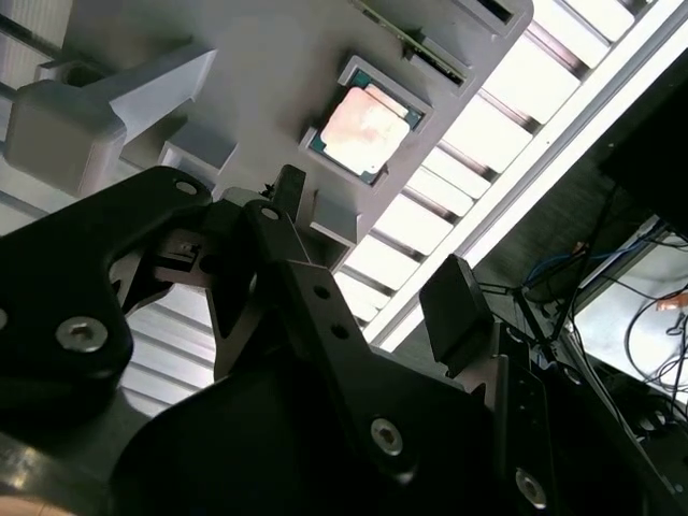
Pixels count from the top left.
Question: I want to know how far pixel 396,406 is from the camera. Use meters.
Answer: 0.07m

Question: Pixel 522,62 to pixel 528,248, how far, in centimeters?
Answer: 117cm

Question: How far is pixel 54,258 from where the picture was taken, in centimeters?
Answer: 7cm

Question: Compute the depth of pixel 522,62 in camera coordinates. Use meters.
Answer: 0.25m

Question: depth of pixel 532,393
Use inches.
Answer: 4in

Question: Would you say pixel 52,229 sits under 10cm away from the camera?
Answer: yes

